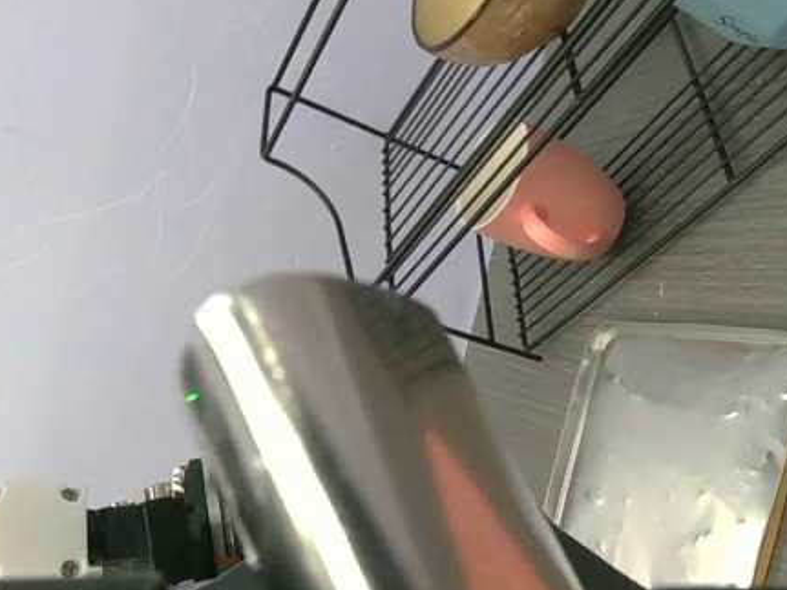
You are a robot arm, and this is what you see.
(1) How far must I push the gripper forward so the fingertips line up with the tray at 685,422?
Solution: 19.5 cm
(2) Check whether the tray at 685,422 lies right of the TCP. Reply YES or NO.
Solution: YES
